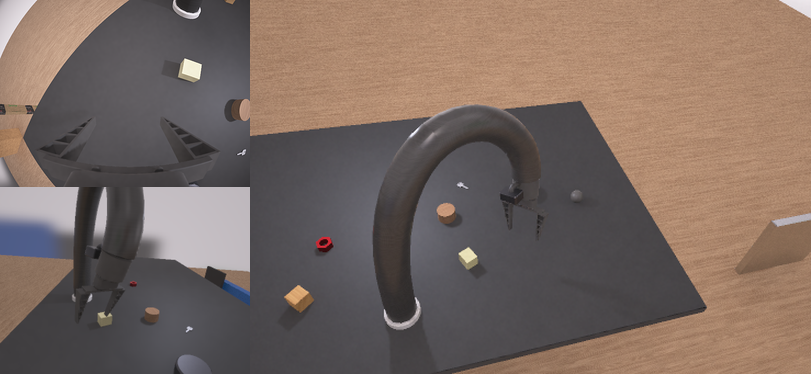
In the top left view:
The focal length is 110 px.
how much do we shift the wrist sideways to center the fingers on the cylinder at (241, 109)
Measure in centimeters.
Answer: right by 27.4
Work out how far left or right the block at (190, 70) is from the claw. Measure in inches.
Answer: right by 5.1
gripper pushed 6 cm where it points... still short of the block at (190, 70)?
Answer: Yep
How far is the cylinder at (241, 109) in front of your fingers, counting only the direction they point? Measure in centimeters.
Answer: 3.2
